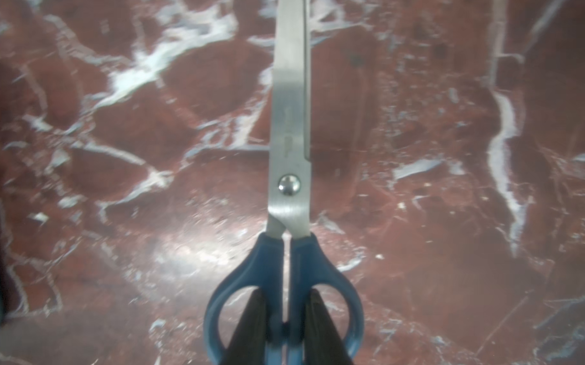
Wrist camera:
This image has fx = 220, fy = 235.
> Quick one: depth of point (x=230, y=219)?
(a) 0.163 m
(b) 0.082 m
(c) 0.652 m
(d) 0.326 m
a
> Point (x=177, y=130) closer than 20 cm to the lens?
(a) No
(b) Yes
b
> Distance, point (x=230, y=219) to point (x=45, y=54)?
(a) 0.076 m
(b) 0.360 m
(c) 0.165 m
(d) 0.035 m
c
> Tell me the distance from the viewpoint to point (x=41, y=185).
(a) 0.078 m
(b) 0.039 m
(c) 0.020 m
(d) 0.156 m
d
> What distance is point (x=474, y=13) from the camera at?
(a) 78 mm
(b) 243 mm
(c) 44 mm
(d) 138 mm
d
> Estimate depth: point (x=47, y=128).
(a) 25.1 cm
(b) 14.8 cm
b
